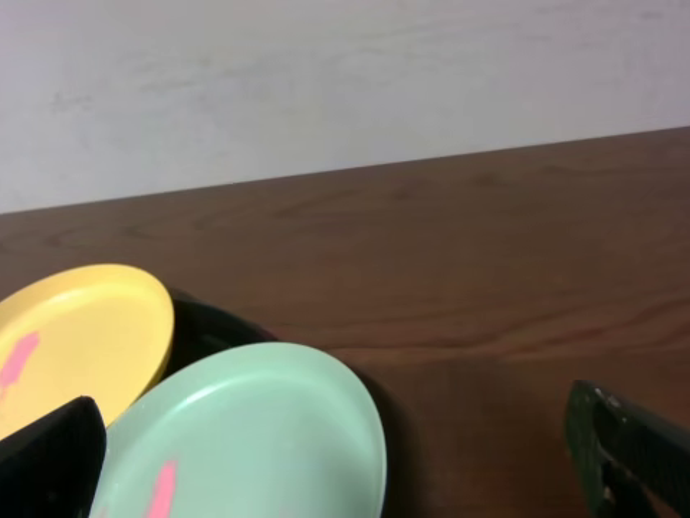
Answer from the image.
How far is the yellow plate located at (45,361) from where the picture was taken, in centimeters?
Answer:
Approximately 35.6cm.
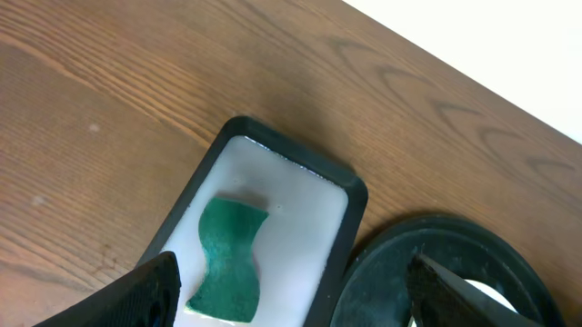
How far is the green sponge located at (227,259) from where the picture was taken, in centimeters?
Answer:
Approximately 29.7cm.
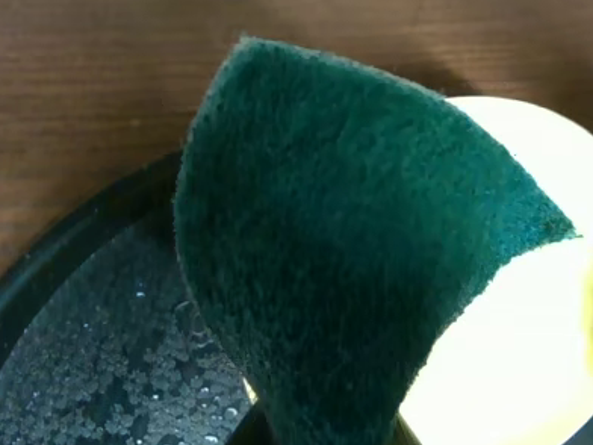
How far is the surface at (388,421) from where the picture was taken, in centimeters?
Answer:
Approximately 6.6cm.
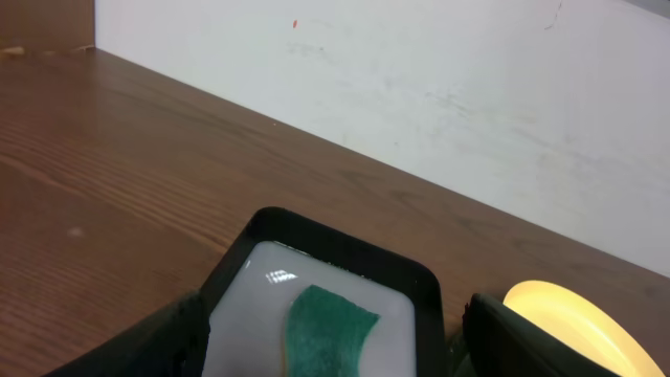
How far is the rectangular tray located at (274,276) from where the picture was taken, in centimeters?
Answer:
Approximately 31.2cm.
